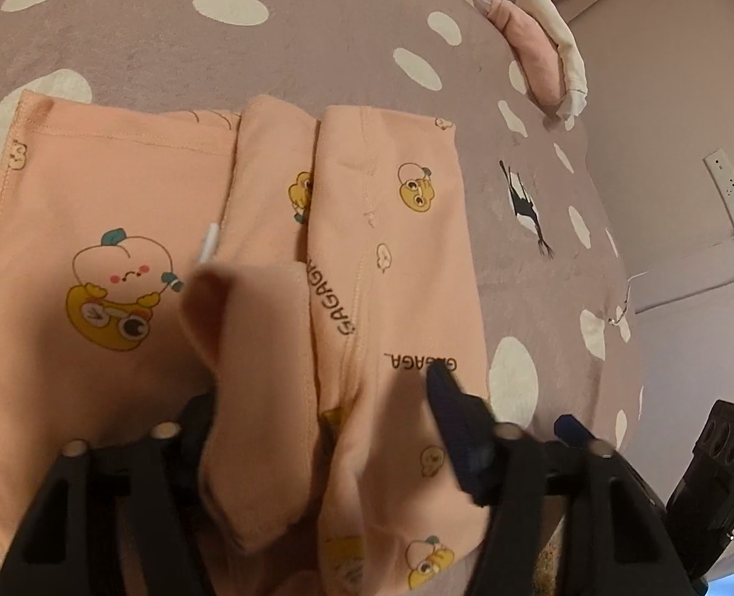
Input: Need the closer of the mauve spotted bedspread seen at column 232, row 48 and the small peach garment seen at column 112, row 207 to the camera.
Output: The small peach garment.
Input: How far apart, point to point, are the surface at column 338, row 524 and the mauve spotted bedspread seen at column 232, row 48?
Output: 25.7 centimeters.
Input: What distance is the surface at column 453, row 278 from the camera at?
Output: 16.3 centimeters.
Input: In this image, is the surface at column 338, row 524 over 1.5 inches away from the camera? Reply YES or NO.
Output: YES.
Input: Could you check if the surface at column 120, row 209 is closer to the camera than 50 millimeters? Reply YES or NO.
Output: NO.
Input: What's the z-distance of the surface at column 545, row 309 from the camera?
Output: 27.9 centimeters.
